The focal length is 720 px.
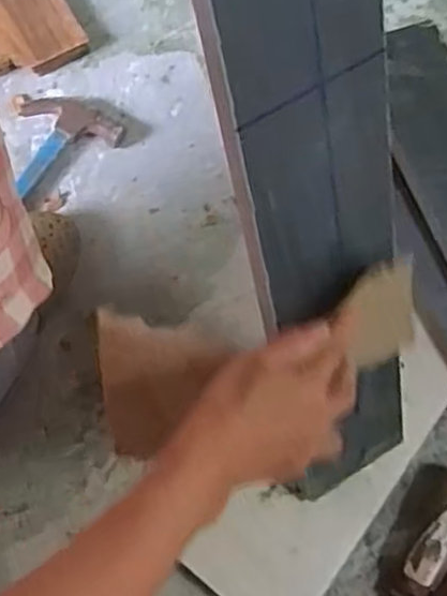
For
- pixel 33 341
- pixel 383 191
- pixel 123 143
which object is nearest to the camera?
pixel 383 191

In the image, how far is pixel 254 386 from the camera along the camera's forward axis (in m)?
0.417

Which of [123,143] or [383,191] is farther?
[123,143]

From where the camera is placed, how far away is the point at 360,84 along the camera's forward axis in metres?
0.386

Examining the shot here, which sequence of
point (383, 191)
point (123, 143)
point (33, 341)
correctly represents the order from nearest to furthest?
point (383, 191), point (33, 341), point (123, 143)

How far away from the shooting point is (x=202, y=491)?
37.9 centimetres

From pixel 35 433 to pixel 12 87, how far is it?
14.18 inches

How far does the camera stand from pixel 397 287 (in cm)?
51.7

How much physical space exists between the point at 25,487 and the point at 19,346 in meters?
0.123

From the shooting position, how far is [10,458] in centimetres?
61.8

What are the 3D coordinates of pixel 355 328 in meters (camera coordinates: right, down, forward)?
(0.085, 0.019, 0.506)

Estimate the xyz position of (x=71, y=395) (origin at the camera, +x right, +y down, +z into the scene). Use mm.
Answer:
(-138, 87, 638)

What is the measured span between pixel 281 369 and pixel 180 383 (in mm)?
85

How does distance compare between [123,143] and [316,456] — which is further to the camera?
[123,143]

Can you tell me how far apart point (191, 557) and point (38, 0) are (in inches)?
22.68

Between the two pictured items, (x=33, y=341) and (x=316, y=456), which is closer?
(x=316, y=456)

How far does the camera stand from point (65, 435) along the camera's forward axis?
0.628 metres

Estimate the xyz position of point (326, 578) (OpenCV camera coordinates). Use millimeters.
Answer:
(77, 222, 610)

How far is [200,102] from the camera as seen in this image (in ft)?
2.449

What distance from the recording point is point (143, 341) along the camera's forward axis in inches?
19.03

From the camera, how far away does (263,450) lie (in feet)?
1.346

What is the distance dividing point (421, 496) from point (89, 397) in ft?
0.973

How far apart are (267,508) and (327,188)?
31.1cm
